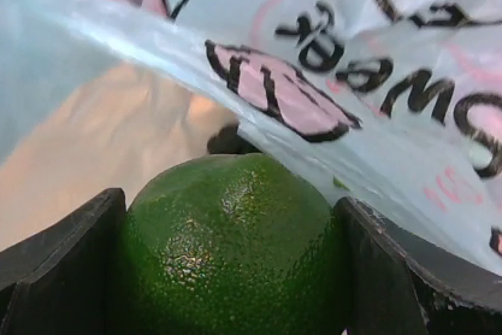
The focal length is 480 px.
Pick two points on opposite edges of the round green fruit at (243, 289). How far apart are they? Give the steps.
Actual size ≈ 5.9 cm
Endpoints: (110, 289), (349, 289)
Apparent size = 349 - 110 = 239 px
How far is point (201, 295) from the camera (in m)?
0.102
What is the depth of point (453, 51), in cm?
20.0
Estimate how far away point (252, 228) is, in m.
0.108
